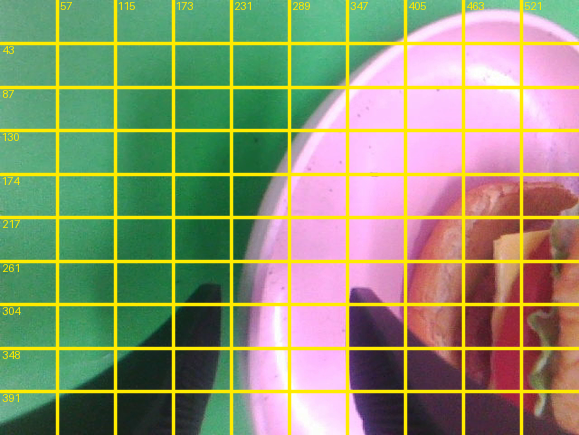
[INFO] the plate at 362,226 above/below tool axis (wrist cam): up: 7 mm
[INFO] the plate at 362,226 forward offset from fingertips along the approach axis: 43 mm
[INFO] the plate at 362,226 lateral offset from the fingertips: right: 26 mm
